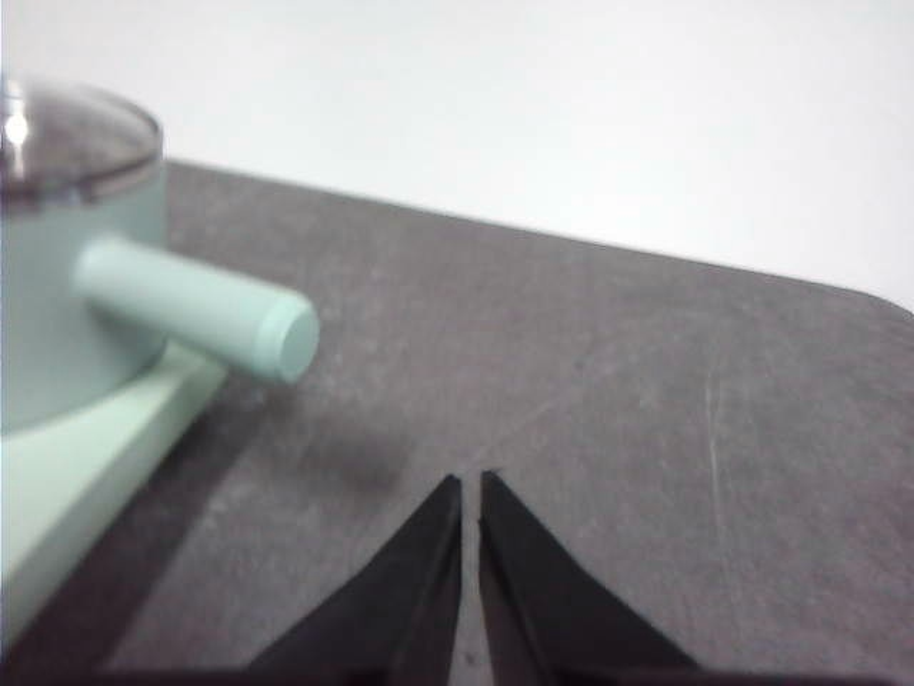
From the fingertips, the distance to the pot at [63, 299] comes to 7.2 inches.
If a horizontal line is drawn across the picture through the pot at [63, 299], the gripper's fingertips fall below it.
